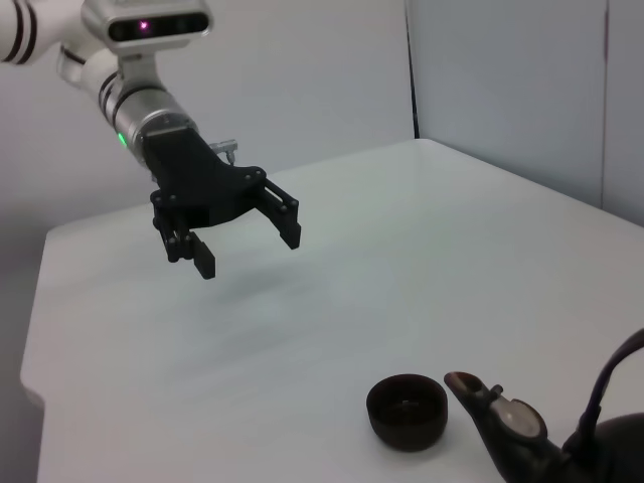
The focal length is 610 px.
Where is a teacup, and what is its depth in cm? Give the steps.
Pixel: (407, 409)
Endpoints: (368, 413), (447, 413)
Apparent size = 447 − 368 = 79 px
Real size ≈ 4.9 cm
Distance from the camera = focal length × real size ÷ apparent size = 610 × 4.9 ÷ 79 = 37.8 cm
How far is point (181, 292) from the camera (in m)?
0.619
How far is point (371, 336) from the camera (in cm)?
50.4
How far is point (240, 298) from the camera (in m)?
0.592
